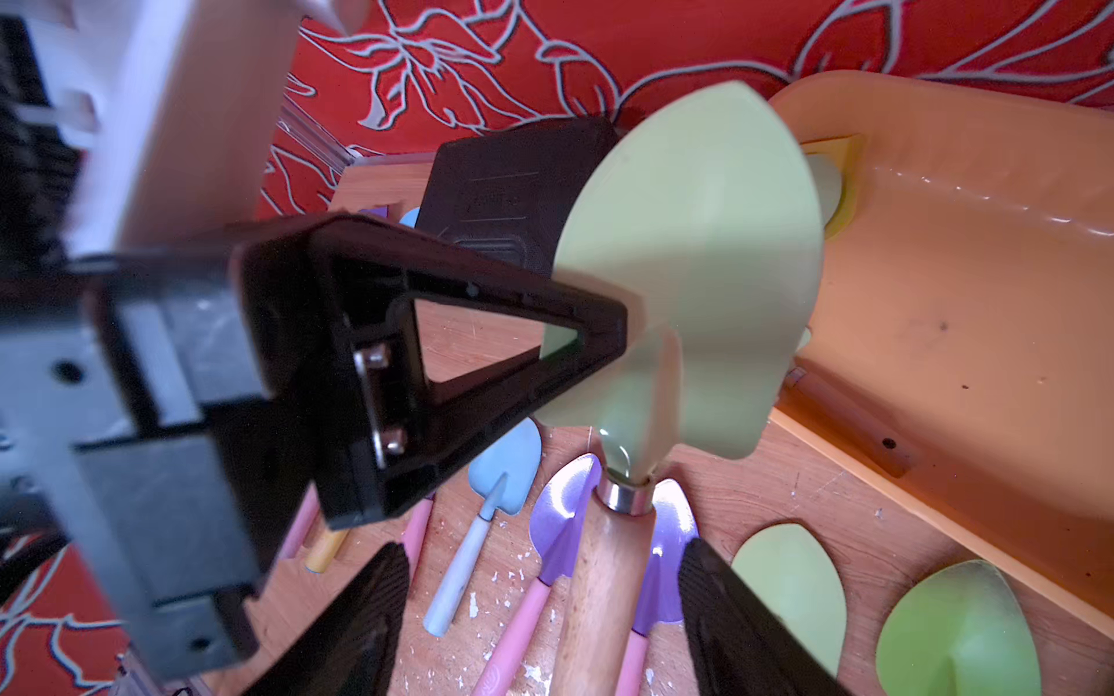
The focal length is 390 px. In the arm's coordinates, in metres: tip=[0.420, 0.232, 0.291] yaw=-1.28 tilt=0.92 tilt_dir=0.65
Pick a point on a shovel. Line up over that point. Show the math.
Shovel: at (505, 467)
Where the gripper would land: (683, 524)
Gap right in the image: about -0.168 m
Gap up in the image: about 0.045 m
Image right, in the arm's axes = (cos(yaw), sin(yaw)) = (cos(-1.28), sin(-1.28)) = (0.287, -0.958)
Image up, in the arm's axes = (-sin(yaw), cos(yaw)) = (0.958, 0.287)
Move = gap right * image right + gap up * image up = -0.168 * (0.287, -0.958) + 0.045 * (0.958, 0.287) = (-0.005, 0.174) m
Goal = tip + move = (0.420, 0.232) + (-0.005, 0.174) = (0.415, 0.406) m
Length of the move = sqrt((-0.005)^2 + 0.174^2) = 0.174 m
Lined up before moving (within 0.02 m)? 0.174 >= 0.02, so no
